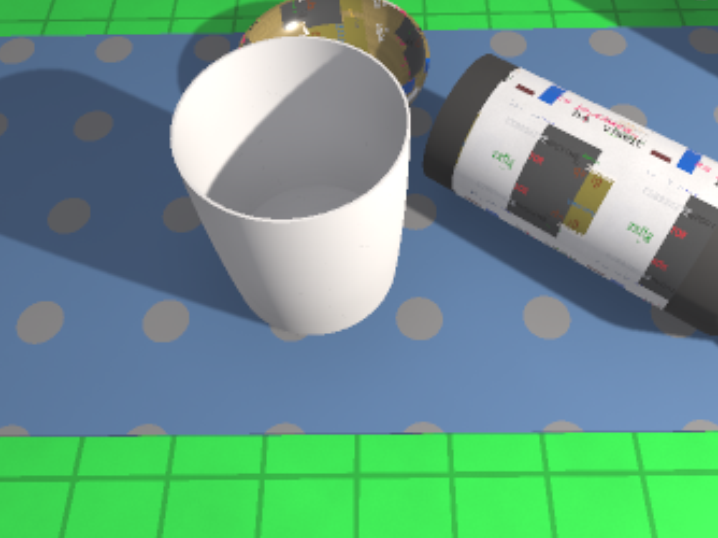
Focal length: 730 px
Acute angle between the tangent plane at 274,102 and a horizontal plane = 88°
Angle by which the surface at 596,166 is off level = 24°
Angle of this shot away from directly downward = 28°
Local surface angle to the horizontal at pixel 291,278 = 88°
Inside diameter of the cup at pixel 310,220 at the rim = 8cm
